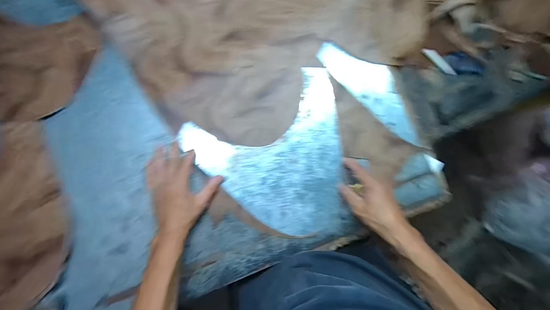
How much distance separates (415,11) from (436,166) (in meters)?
0.34

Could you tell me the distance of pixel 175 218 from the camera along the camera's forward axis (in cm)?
38.2

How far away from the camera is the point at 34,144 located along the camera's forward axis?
15.82 inches

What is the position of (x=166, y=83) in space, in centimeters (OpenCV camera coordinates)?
(-20.3, -13.4, 44.3)

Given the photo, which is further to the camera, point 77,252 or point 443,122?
point 443,122

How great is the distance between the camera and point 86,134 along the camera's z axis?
0.42 m

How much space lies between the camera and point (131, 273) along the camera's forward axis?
0.42 metres

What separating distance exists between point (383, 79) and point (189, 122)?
0.40 m

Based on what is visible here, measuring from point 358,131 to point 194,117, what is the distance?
0.32m

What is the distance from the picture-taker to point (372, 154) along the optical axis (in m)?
0.46

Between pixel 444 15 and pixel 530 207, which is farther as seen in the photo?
pixel 530 207

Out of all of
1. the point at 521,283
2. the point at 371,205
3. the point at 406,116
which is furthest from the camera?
the point at 521,283

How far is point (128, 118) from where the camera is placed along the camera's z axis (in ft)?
1.41

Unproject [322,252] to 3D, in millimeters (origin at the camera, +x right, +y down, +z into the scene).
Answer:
(83, 169, 410)

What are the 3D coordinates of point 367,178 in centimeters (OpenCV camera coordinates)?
(15.7, 4.0, 40.1)

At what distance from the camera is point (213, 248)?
1.416 feet

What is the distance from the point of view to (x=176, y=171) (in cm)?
41.4

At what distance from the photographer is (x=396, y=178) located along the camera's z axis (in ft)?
1.52

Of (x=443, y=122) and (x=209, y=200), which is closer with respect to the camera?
(x=209, y=200)

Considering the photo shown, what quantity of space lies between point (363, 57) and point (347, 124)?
148mm

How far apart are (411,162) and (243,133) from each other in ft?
1.09

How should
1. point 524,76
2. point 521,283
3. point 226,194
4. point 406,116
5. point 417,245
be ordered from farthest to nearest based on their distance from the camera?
point 521,283 → point 524,76 → point 406,116 → point 226,194 → point 417,245

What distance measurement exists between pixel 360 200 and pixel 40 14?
63.3 centimetres
